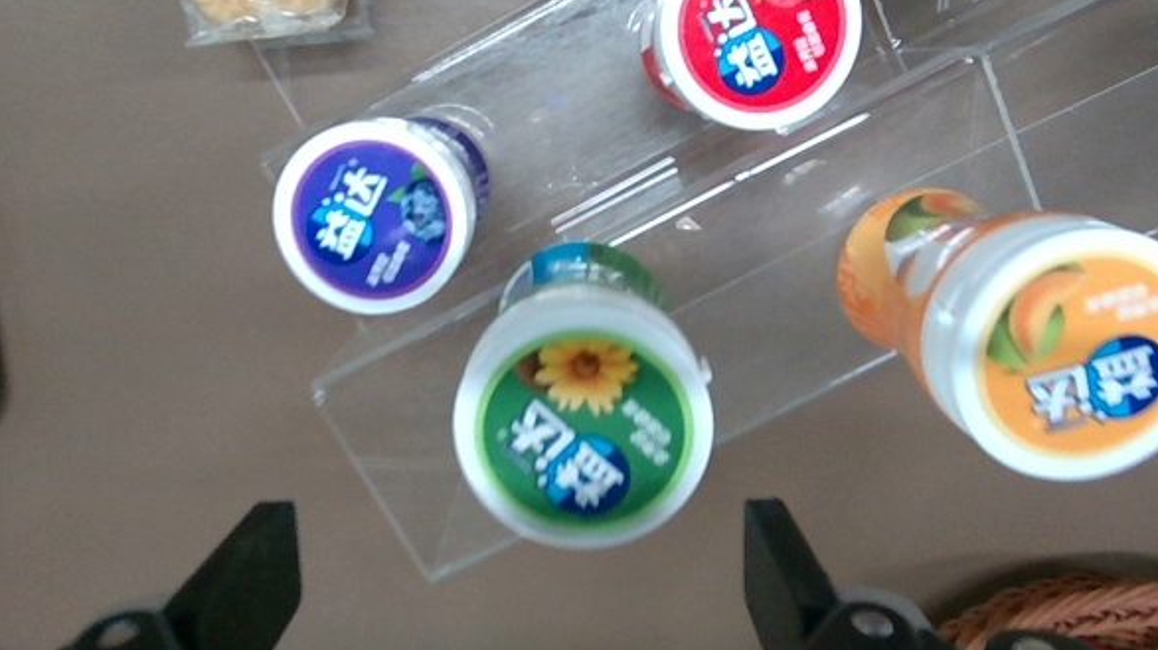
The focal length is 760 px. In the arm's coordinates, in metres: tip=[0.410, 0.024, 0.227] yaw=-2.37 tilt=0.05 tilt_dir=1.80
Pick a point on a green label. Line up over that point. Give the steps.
Green label: at (587, 433)
Going straight down, the gripper lands at: (530, 493)
Gap right in the image ≈ 0.013 m
Gap up in the image ≈ 0.014 m
Image right, in the arm's axes = (cos(yaw), sin(yaw)) = (cos(-2.37), sin(-2.37)) = (-0.717, -0.697)
Image up, in the arm's axes = (-sin(yaw), cos(yaw)) = (0.697, -0.717)
Move = gap right * image right + gap up * image up = 0.013 * (-0.717, -0.697) + 0.014 * (0.697, -0.717) = (0.000, -0.019) m
Target = tip + move = (0.410, 0.024) + (0.000, -0.019) = (0.410, 0.005) m
Length of the move = sqrt(0.000^2 + (-0.019)^2) = 0.019 m
Lined up already (within 0.02 m)? 0.019 < 0.02, so yes
